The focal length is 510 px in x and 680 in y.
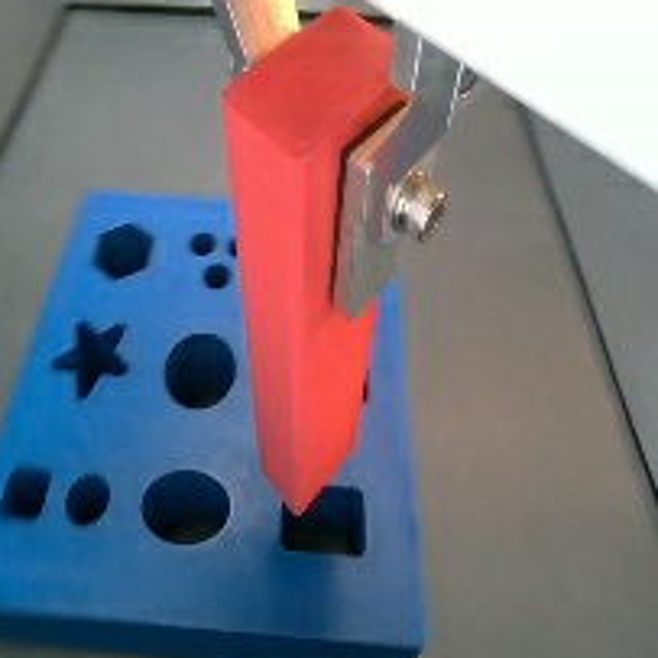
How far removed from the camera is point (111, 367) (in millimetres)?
322

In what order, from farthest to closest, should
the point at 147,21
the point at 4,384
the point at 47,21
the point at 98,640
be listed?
the point at 147,21
the point at 47,21
the point at 4,384
the point at 98,640

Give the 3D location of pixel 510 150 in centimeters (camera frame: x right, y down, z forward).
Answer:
(18.1, -13.4, 52.8)

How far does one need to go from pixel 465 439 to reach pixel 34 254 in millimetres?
352

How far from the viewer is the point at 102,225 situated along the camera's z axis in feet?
1.150

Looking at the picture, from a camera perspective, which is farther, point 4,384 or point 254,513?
point 4,384

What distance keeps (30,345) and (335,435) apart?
0.670ft

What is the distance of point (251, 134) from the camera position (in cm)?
12.0

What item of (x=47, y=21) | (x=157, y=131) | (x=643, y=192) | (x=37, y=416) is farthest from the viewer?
(x=47, y=21)

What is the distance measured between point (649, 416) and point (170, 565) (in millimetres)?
324

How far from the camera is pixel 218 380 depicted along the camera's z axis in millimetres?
336

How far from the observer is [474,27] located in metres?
0.078

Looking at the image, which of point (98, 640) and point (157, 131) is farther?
point (157, 131)

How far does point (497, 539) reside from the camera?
0.319 metres

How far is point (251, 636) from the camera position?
0.234 metres

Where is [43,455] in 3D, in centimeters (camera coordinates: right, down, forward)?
(-15.4, 5.1, 26.0)

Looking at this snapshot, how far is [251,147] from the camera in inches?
4.81

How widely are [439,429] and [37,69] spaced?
1.643 ft

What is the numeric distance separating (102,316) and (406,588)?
0.217 meters

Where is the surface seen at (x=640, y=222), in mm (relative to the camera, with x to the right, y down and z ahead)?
(246, -63, 424)

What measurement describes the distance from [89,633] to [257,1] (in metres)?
0.229

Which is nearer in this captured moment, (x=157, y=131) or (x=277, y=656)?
(x=277, y=656)

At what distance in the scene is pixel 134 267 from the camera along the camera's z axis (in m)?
0.372
